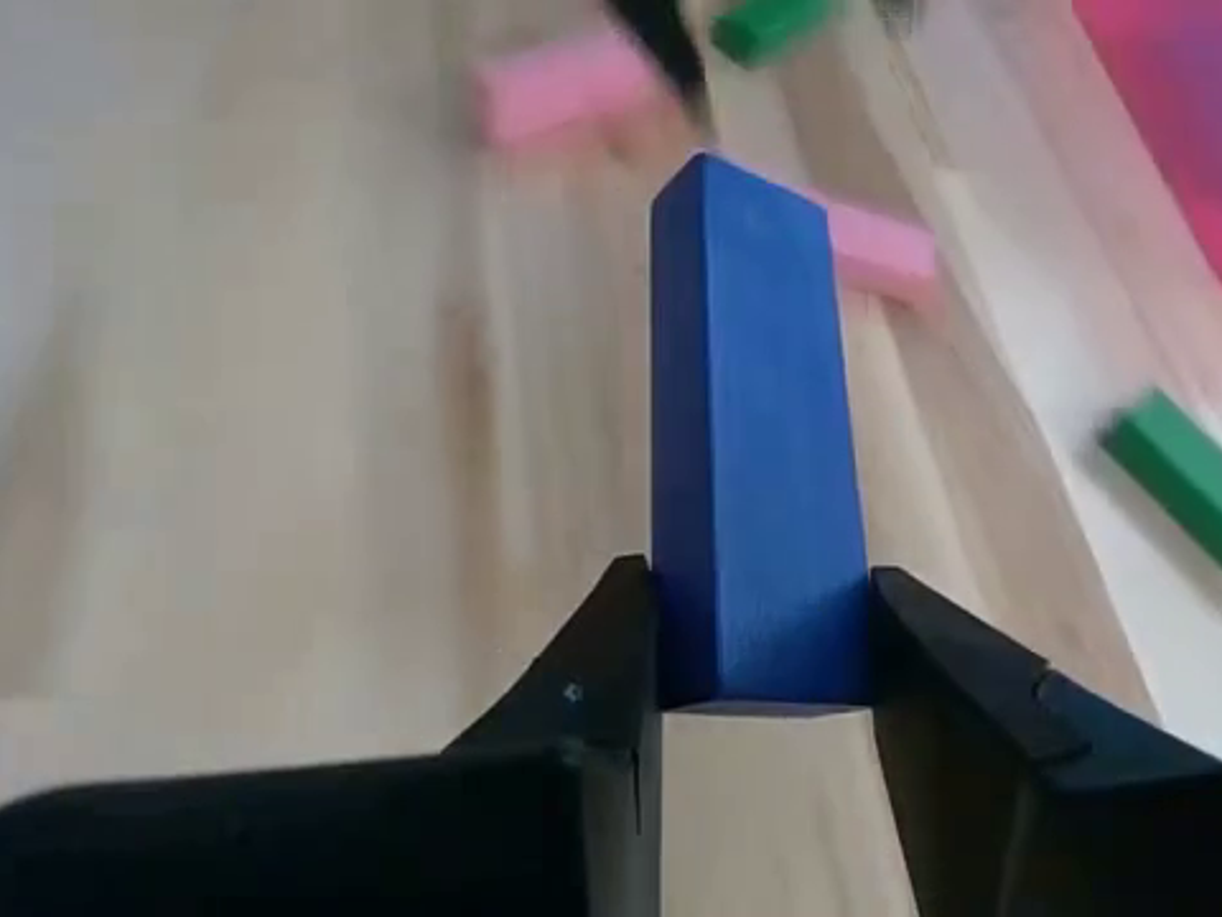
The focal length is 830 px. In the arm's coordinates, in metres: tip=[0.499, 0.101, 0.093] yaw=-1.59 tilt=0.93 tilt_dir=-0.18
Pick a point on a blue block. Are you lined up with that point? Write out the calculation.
Blue block: at (757, 406)
Going straight down, the gripper lands at: (803, 599)
Offset right in the picture ~ -0.009 m
Offset up in the picture ~ 0.018 m
Picture right, in the arm's axes = (cos(yaw), sin(yaw)) = (cos(-1.59), sin(-1.59)) = (-0.019, -1.000)
Picture up, in the arm's axes = (-sin(yaw), cos(yaw)) = (1.000, -0.019)
Move = offset right * picture right + offset up * picture up = -0.009 * (-0.019, -1.000) + 0.018 * (1.000, -0.019) = (0.018, 0.009) m
Goal = tip + move = (0.499, 0.101) + (0.018, 0.009) = (0.517, 0.110) m
Length of the move = sqrt(0.018**2 + 0.009**2) = 0.02012 m
Lined up (within 0.02 m)? 0.02012 >= 0.02, so no
